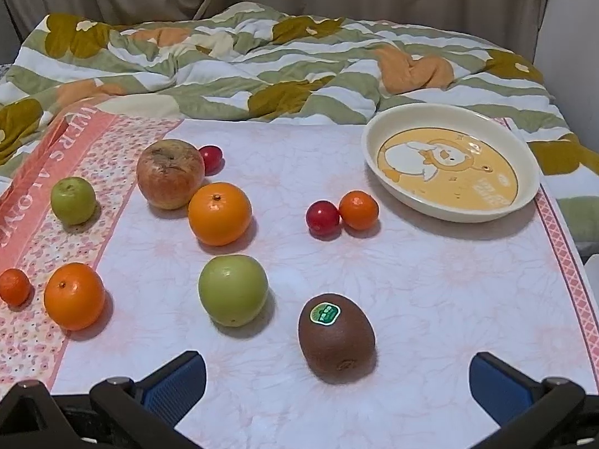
(1) After mirroring the image horizontally, which of the two has the larger x coordinate, the brown kiwi or the russet apple at (x=171, y=173)?
[1] the russet apple
[2] the brown kiwi
Solution: 1
(2) If I exchange the positions of the green apple at (x=233, y=290) and the brown kiwi, which way does the green apple at (x=233, y=290) travel in this photo, left or right?
[1] right
[2] left
Solution: 1
(3) Left or right: which direction should I push the cream plate at (x=452, y=170) to widen its gap from the photo's centre line?
[1] left
[2] right
Solution: 2
(4) Gust hitting the cream plate at (x=452, y=170) on its centre-facing side: would it move right or left in the photo?
[1] right
[2] left
Solution: 1
